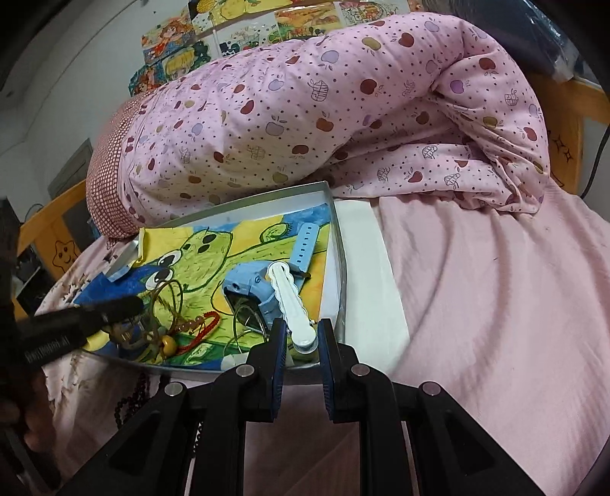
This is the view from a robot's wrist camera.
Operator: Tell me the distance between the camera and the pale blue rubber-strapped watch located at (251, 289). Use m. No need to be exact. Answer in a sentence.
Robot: Along the camera's viewing axis, the pale blue rubber-strapped watch located at (251, 289) is 0.14 metres out.
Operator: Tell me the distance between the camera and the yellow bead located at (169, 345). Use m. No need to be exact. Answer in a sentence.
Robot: Along the camera's viewing axis, the yellow bead located at (169, 345) is 0.16 metres out.
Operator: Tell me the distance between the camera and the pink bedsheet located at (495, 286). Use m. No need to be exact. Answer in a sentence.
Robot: Along the camera's viewing axis, the pink bedsheet located at (495, 286) is 0.13 metres out.
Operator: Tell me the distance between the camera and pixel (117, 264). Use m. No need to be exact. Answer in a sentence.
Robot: Along the camera's viewing axis, pixel (117, 264) is 0.30 metres out.
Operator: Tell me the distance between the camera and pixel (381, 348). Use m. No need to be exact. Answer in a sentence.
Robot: Along the camera's viewing axis, pixel (381, 348) is 0.14 metres out.
